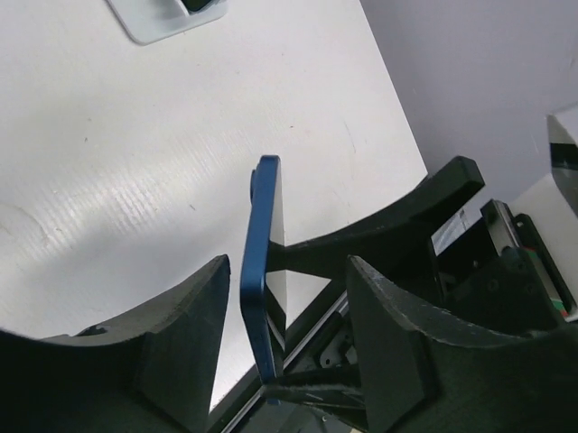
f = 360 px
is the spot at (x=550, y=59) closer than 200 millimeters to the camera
No.

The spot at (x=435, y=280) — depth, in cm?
19.4 centimeters.

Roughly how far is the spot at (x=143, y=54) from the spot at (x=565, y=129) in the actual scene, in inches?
12.4 inches.

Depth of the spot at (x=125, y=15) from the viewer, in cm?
29.7 centimeters.

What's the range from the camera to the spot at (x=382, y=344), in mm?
91 millimeters.

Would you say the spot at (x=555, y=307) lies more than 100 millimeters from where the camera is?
Yes.

